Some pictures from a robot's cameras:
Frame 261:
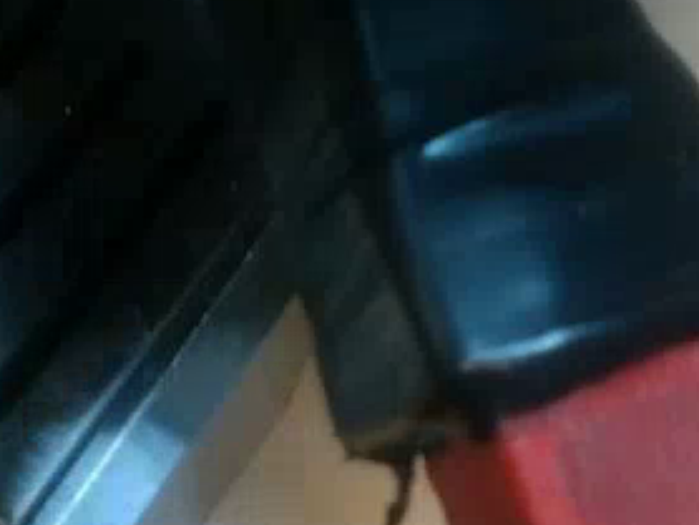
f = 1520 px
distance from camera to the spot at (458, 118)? around 9.8 centimetres
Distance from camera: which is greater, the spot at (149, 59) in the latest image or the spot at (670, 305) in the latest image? the spot at (149, 59) in the latest image
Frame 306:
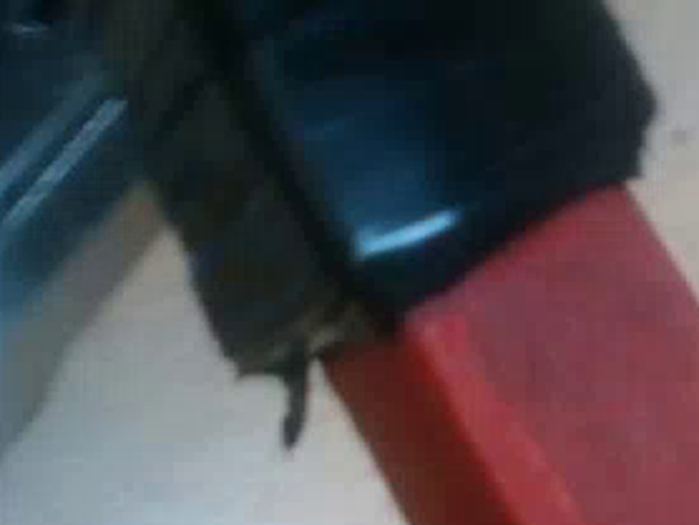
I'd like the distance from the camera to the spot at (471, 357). around 7.5 centimetres
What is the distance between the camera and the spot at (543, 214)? around 7.8 centimetres
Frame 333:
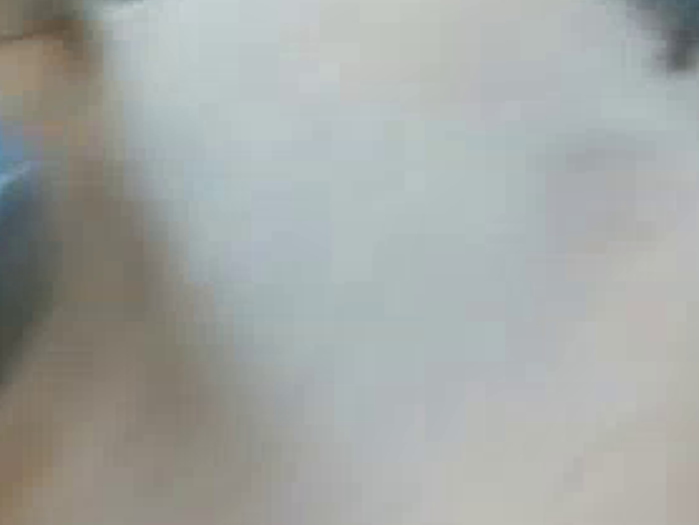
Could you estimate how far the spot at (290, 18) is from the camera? around 52.1 centimetres
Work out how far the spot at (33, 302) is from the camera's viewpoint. around 39.9 centimetres
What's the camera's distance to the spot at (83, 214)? around 43.1 centimetres
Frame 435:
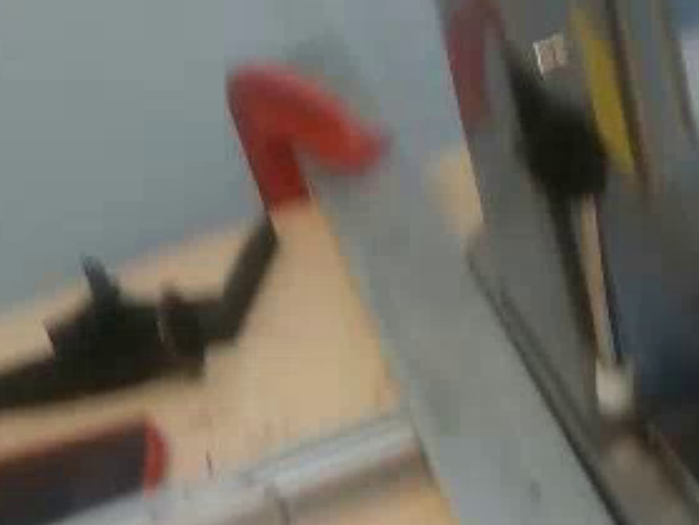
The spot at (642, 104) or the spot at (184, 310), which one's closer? the spot at (642, 104)
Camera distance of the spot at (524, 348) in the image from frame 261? around 9.1 centimetres
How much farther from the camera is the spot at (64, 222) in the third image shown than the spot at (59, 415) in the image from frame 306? 15.3 centimetres
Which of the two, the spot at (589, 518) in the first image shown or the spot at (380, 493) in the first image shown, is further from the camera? the spot at (380, 493) in the first image shown
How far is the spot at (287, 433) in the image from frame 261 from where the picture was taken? around 28.9 centimetres
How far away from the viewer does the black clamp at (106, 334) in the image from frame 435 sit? around 76.2 centimetres
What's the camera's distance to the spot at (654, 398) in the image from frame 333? around 46.7 centimetres
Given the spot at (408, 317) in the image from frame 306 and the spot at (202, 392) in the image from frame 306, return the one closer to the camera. the spot at (408, 317) in the image from frame 306
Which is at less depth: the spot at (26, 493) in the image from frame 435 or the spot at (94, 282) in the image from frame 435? the spot at (26, 493) in the image from frame 435
